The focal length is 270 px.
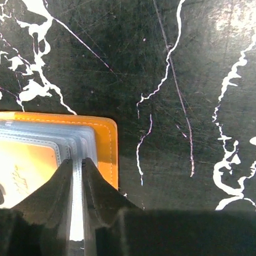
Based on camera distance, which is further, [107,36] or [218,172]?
[218,172]

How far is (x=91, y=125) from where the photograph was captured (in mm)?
139

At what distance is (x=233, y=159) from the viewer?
146 mm

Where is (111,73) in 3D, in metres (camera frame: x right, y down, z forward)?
(-0.008, -0.025, 0.122)

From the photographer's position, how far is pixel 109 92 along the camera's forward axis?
0.129 metres

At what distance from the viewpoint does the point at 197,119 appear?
0.134m

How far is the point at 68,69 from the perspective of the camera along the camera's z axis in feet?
0.404

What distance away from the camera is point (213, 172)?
15.4cm

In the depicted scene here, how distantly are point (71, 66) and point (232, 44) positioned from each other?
0.066 m

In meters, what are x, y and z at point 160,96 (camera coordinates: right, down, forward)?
(0.014, -0.015, 0.127)

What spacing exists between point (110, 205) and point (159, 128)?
65 mm

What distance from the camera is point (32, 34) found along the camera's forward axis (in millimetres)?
113

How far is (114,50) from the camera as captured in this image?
115 millimetres

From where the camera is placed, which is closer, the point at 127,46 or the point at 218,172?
the point at 127,46

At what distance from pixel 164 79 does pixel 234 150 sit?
5.3 centimetres

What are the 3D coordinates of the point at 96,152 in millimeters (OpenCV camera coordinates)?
(-18, 14, 149)

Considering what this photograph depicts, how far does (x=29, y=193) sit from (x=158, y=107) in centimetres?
9.7

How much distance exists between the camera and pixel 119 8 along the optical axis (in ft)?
0.343

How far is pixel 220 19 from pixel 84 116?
7.3 cm

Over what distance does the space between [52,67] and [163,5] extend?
0.055 meters

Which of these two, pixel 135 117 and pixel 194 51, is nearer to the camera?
pixel 194 51
